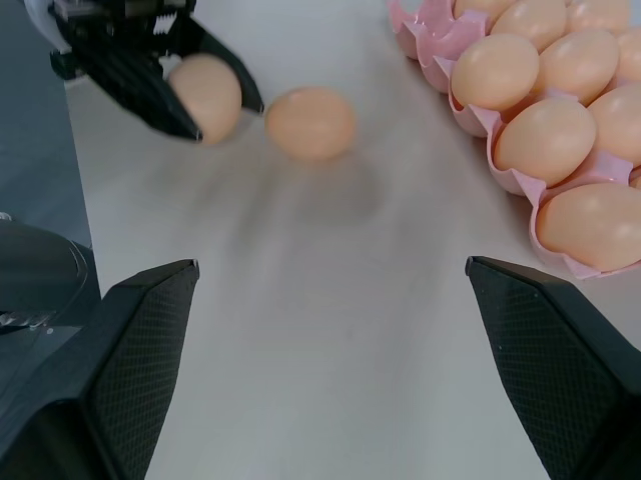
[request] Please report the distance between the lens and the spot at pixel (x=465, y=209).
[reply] 22.2 cm from the camera.
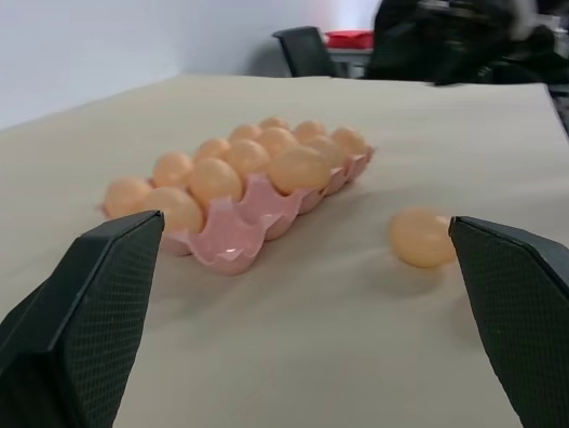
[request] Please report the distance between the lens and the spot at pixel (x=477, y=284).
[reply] 9.2 cm from the camera.
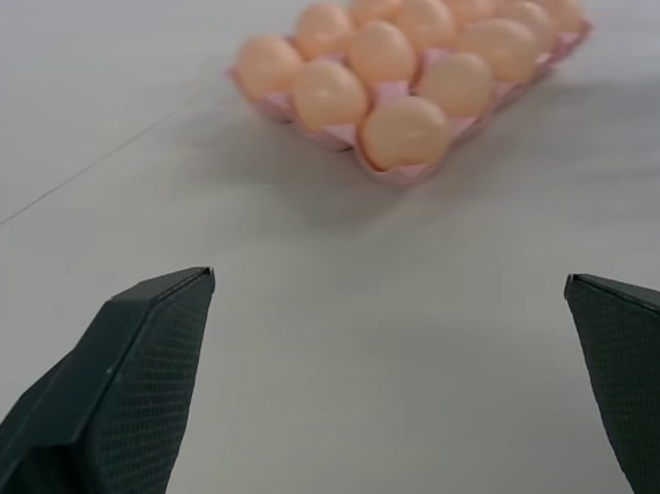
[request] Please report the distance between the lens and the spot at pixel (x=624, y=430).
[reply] 7.9 cm from the camera.
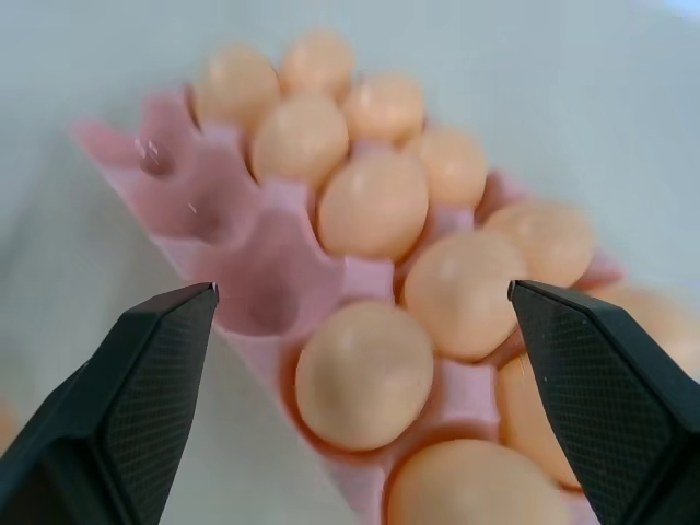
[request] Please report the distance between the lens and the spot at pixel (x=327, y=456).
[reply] 13.0 cm from the camera.
